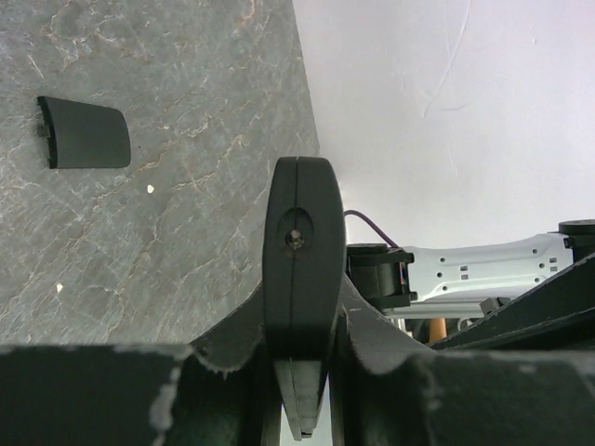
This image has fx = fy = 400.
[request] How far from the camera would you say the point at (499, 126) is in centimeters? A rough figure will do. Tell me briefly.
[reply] 68 centimetres from the camera.
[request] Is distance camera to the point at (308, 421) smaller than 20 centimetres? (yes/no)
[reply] Yes.
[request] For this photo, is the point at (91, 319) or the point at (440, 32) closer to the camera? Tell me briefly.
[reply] The point at (91, 319) sits closer.
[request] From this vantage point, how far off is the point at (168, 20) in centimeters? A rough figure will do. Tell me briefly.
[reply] Roughly 33 centimetres from the viewpoint.
